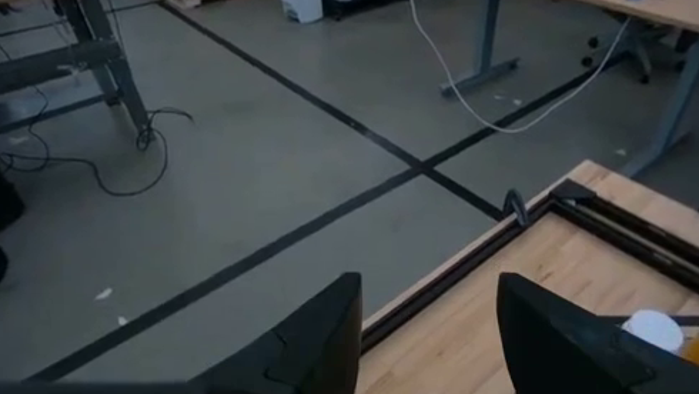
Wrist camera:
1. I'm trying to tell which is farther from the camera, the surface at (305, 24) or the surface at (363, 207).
surface at (305, 24)
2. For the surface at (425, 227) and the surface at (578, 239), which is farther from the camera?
surface at (425, 227)
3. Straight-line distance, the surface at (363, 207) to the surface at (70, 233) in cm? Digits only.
127
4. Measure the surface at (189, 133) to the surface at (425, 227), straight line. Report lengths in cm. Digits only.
151
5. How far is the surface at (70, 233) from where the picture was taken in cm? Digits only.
209
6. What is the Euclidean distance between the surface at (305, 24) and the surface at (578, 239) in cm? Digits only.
373
